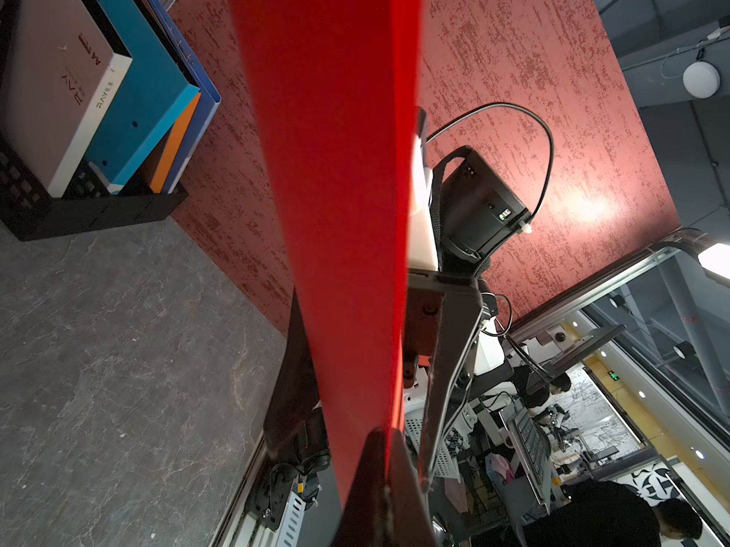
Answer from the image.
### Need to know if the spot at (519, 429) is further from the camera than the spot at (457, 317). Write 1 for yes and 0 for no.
1

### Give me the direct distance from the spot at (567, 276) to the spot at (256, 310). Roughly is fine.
Around 785 mm, point to point.

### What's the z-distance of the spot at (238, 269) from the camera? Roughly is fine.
It's 825 mm away.

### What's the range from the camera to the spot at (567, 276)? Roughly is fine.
737 mm, roughly.

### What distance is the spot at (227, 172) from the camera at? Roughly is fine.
Around 738 mm.

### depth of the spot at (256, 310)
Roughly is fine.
I'd estimate 795 mm.

